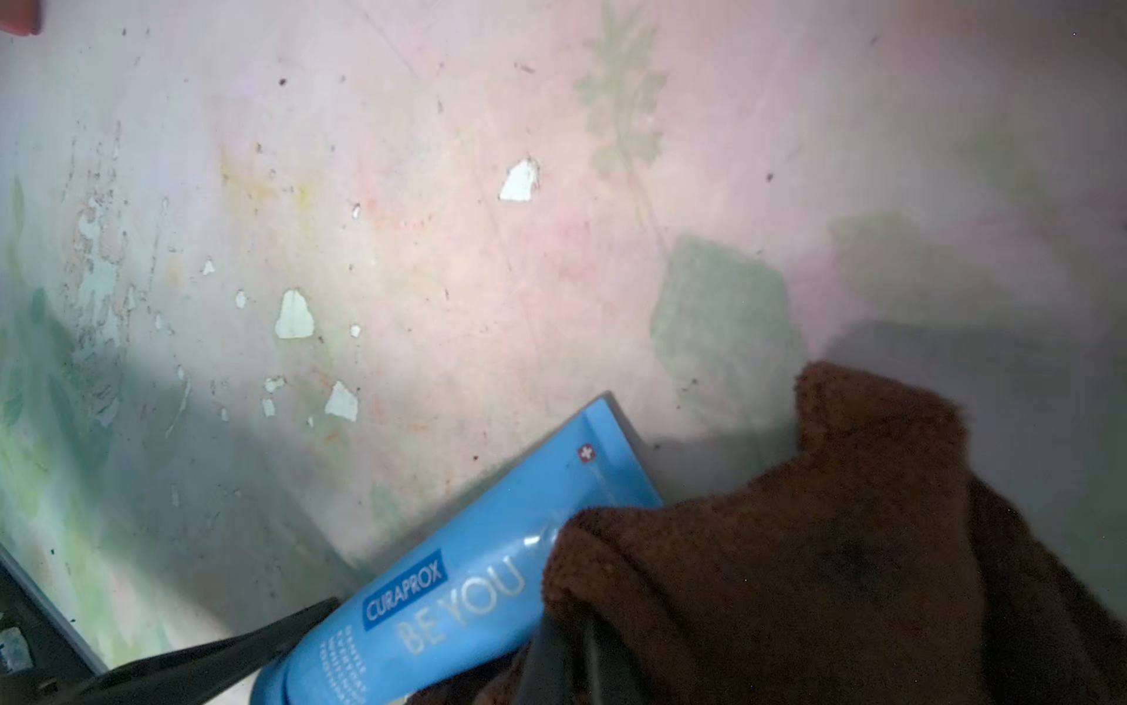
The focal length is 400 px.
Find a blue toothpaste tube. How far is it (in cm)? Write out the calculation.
Position in the image: (452, 608)
Edge pixels: (422, 544), (508, 651)
Apparent size = sqrt((508 - 422)^2 + (651 - 544)^2) = 137 px
Physical size ≈ 3.5 cm
Distance = focal length * physical size / apparent size = 400 * 3.5 / 137 = 10.2 cm
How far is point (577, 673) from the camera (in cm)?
7.3
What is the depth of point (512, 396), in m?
0.11
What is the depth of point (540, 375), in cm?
10.9
